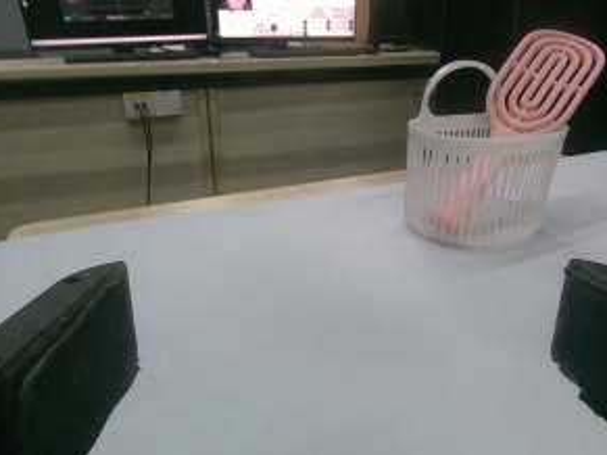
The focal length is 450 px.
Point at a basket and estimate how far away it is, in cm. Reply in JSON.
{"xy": [478, 176], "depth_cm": 34.7}
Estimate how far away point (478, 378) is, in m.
0.246
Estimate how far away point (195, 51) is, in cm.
162.8
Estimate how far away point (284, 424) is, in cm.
21.9
